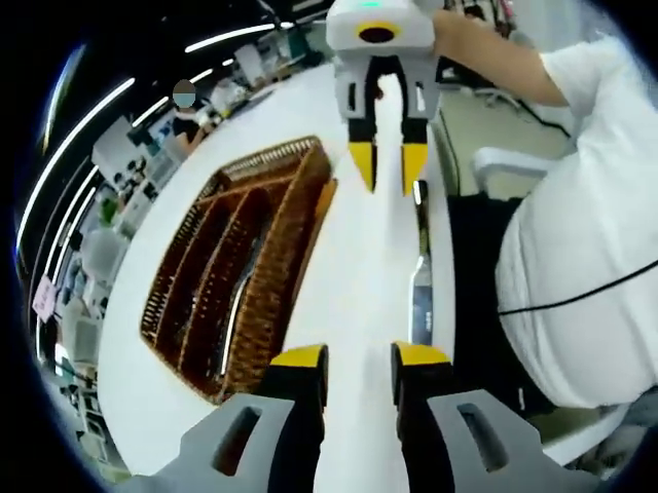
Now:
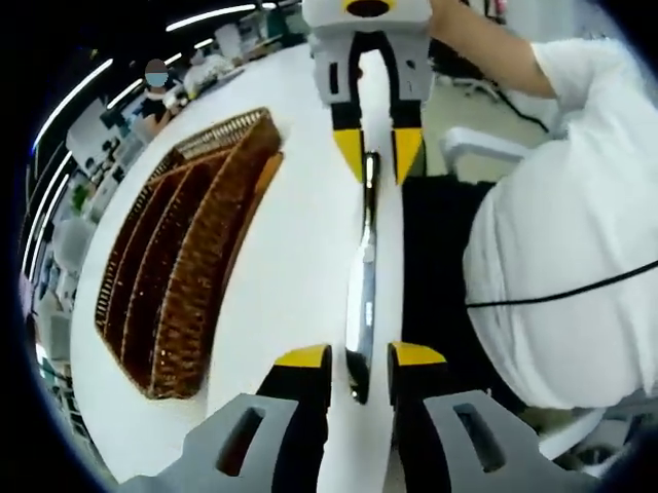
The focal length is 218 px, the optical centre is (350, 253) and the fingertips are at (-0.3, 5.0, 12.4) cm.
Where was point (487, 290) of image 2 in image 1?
[515, 298]
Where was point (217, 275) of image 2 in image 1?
[286, 292]
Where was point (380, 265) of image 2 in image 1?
[435, 283]
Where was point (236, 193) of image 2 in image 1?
[298, 217]
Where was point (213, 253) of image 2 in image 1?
[282, 271]
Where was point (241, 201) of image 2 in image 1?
[302, 224]
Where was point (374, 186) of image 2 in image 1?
[423, 210]
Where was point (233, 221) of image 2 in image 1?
[297, 242]
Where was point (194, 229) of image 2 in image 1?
[267, 250]
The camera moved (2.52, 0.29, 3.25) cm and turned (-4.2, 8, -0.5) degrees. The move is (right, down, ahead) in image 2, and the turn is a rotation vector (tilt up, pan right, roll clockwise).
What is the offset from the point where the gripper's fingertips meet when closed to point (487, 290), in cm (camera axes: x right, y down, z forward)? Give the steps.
Same point in image 1: (515, 298)
Lens distortion: too large to triangulate
Depth by eye ≈ 19.8 cm
Right of the camera ≈ 14.7 cm
Down from the camera ≈ 4.0 cm
From the fingertips = (right, down, depth) − fingertips = (14.7, 4.0, 19.8) − (-0.3, 5.0, 12.4) = (15.0, -1.0, 7.4) cm
Would the fingertips close on that exact spot? no
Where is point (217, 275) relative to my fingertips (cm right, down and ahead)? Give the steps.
Same point in image 1: (286, 292)
Lens distortion: too large to triangulate
Depth by eye ≈ 16.7 cm
Right of the camera ≈ -11.9 cm
Down from the camera ≈ 2.0 cm
From the fingertips = (right, down, depth) − fingertips = (-11.9, 2.0, 16.7) − (-0.3, 5.0, 12.4) = (-11.6, -3.0, 4.3) cm
Would the fingertips close on that exact spot? no
